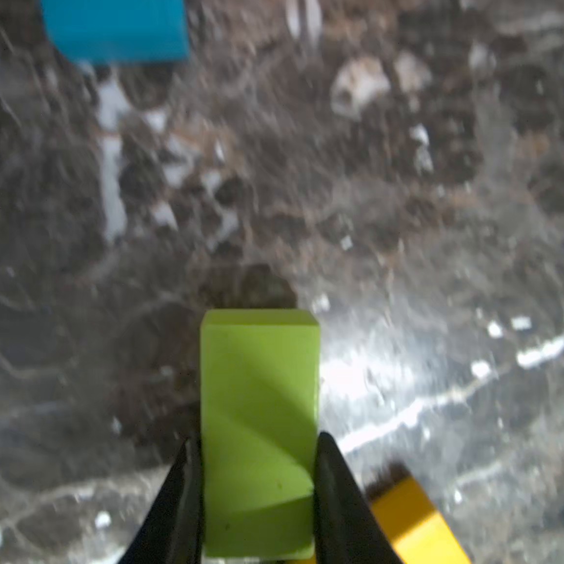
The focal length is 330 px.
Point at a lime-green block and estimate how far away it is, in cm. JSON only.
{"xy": [260, 347], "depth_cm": 8.1}
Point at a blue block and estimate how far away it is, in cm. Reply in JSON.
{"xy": [110, 20], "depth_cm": 6.9}
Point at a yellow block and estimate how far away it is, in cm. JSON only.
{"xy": [416, 530], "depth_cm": 9.9}
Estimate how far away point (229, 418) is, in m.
0.082
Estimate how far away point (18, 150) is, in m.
0.085
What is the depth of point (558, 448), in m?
0.118
